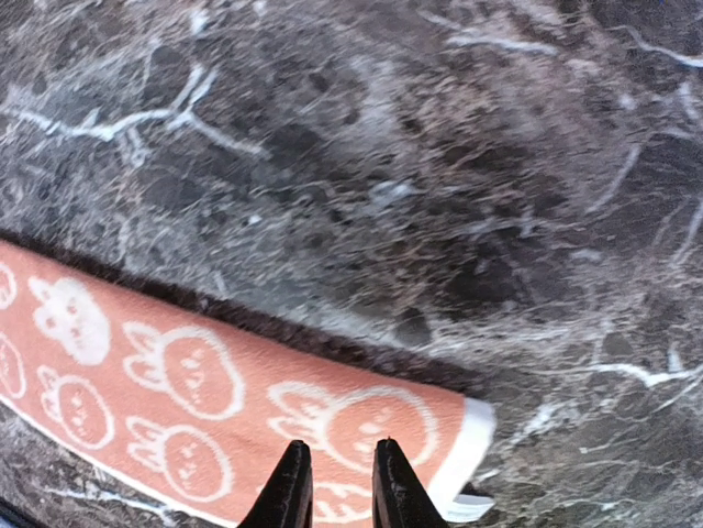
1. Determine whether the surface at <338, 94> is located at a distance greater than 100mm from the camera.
Yes
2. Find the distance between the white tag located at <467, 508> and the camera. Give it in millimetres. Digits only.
159
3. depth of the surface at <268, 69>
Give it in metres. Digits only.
0.141
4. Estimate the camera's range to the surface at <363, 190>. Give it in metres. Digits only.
0.144
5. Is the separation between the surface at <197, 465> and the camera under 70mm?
No
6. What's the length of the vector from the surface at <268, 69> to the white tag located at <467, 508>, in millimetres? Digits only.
228
